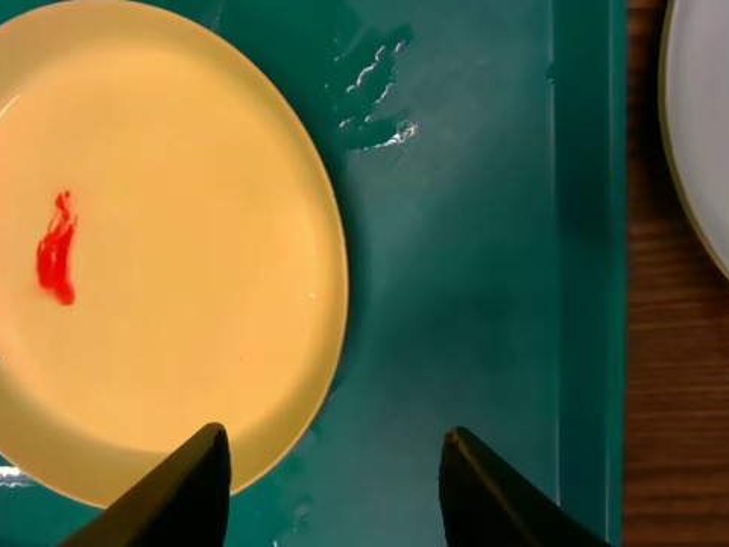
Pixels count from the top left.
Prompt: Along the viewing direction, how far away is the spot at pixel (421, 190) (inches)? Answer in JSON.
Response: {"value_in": 6.7}

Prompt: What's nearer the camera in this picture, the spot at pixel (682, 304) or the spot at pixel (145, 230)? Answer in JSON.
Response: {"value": "spot at pixel (682, 304)"}

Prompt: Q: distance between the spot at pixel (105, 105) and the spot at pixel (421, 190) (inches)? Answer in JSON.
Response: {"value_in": 4.9}

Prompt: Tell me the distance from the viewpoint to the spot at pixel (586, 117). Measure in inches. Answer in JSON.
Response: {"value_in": 6.0}

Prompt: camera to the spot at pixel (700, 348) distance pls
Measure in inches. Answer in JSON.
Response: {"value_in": 6.4}

